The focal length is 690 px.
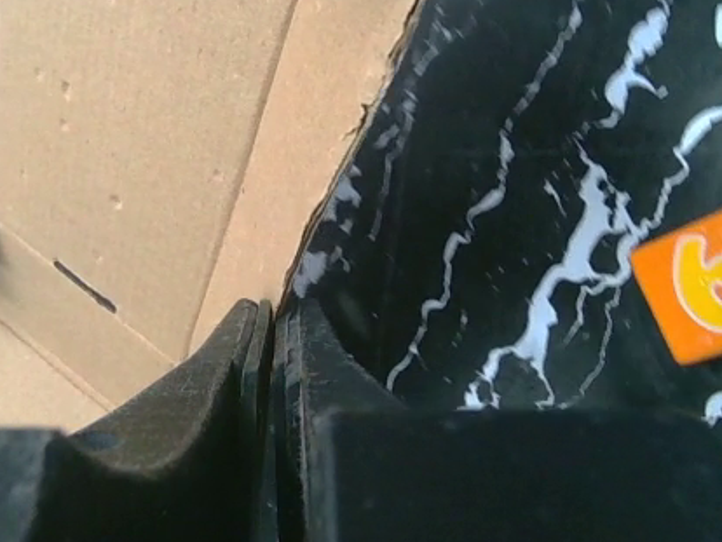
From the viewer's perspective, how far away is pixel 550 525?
0.106 feet

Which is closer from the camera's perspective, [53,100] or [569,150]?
[53,100]

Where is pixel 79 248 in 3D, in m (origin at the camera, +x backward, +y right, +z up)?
(-0.207, -0.087, 0.007)

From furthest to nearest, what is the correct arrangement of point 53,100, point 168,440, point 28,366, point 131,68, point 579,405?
point 28,366, point 579,405, point 53,100, point 131,68, point 168,440

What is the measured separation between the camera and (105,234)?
196 mm

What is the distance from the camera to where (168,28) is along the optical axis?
14.9 centimetres

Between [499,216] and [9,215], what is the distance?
0.16m

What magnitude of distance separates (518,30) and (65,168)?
14.9 cm

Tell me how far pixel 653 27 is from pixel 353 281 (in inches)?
5.13

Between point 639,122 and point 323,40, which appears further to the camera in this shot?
point 639,122

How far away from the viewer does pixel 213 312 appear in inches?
7.17

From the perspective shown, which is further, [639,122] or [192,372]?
[639,122]

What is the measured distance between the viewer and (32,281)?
0.23 meters

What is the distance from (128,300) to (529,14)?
0.512 feet

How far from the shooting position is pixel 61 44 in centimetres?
16.8

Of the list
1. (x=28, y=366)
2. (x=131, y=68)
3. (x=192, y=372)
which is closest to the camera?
(x=192, y=372)

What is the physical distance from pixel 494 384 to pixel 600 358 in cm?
3.5

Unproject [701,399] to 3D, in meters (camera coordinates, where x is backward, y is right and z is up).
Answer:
(-0.186, 0.089, -0.033)

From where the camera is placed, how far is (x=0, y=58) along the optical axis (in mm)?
183

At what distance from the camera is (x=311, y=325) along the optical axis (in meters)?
0.12

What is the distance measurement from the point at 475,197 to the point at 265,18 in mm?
115

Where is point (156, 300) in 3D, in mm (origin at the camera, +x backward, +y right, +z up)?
(-199, -60, -9)

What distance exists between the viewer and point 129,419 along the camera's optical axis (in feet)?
0.26
